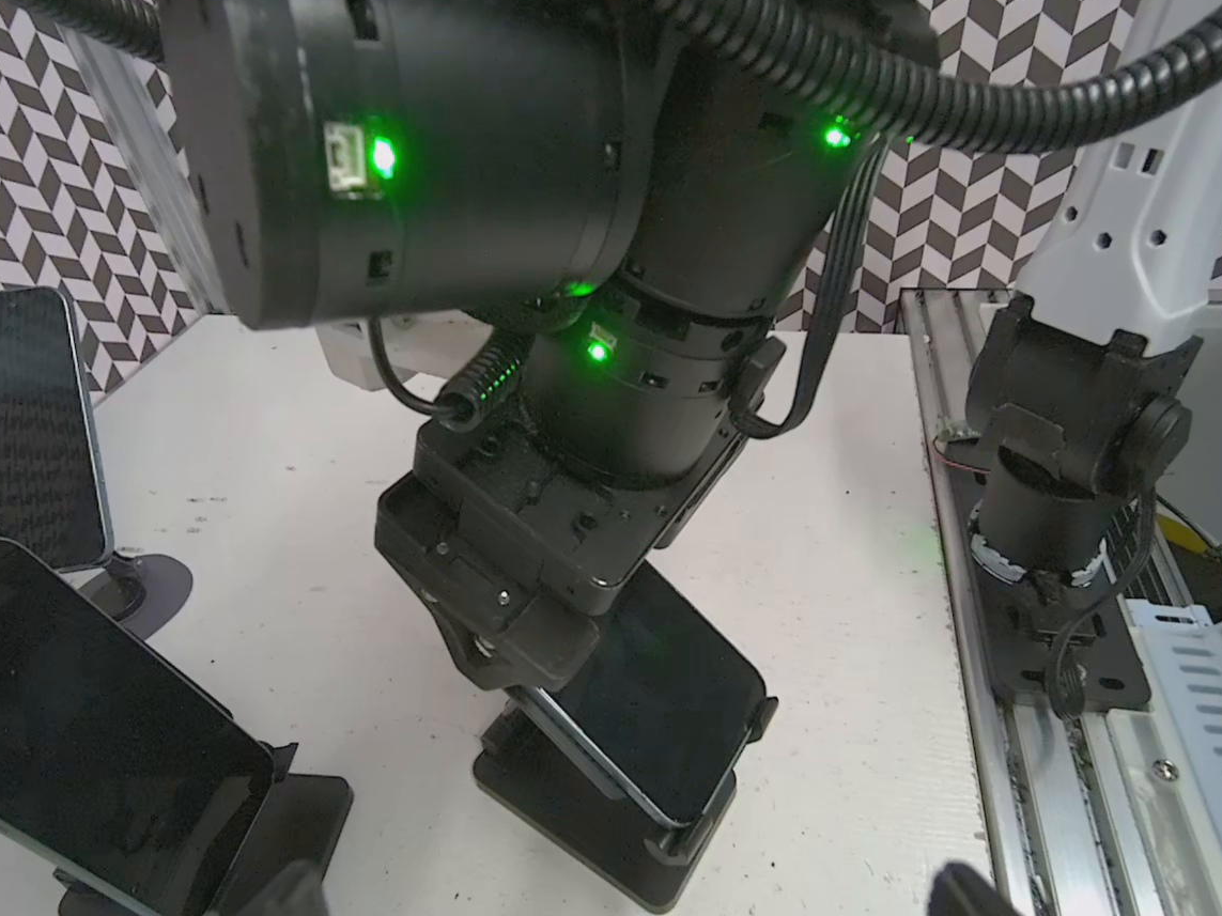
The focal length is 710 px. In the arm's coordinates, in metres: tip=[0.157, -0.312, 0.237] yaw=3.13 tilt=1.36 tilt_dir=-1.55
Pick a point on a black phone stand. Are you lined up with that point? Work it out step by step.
Black phone stand: pixel (304, 813)
Spot straight below the gripper: below the picture
Gap right in the picture ≈ -0.172 m
Gap up in the picture ≈ 0.133 m
Picture right, in the arm's axes = (cos(yaw), sin(yaw)) = (cos(3.13), sin(3.13)) = (-1.000, 0.012)
Picture up, in the arm's axes = (-sin(yaw), cos(yaw)) = (-0.012, -1.000)
Move = gap right * picture right + gap up * picture up = -0.172 * (-1.000, 0.012) + 0.133 * (-0.012, -1.000) = (0.170, -0.135) m
New position = tip + move = (0.157, -0.312) + (0.170, -0.135) = (0.327, -0.447) m
Distance to move = sqrt(0.170^2 + (-0.135)^2) = 0.217 m
Lined up (within 0.02 m)? 0.217 >= 0.02, so no
